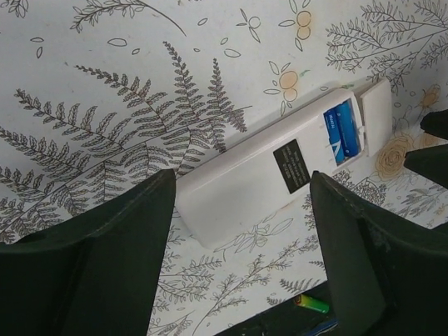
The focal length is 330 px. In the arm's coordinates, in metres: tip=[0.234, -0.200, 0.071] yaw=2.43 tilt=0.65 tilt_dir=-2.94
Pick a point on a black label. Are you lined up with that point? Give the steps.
Black label: at (288, 156)
Going straight down, the gripper lands at: (205, 138)
Offset right in the image ≈ 0.046 m
Offset up in the image ≈ -0.012 m
Image right, in the arm's axes = (cos(yaw), sin(yaw)) = (cos(2.43), sin(2.43)) = (-0.757, 0.653)
Image up, in the arm's axes = (-sin(yaw), cos(yaw)) = (-0.653, -0.757)
Move = offset right * image right + offset up * image up = 0.046 * (-0.757, 0.653) + (-0.012) * (-0.653, -0.757) = (-0.027, 0.039) m
Goal = tip + move = (0.234, -0.200) + (-0.027, 0.039) = (0.207, -0.161) m
Length of the move = sqrt((-0.027)^2 + 0.039^2) = 0.047 m
Lined up (within 0.02 m)? 0.047 >= 0.02, so no
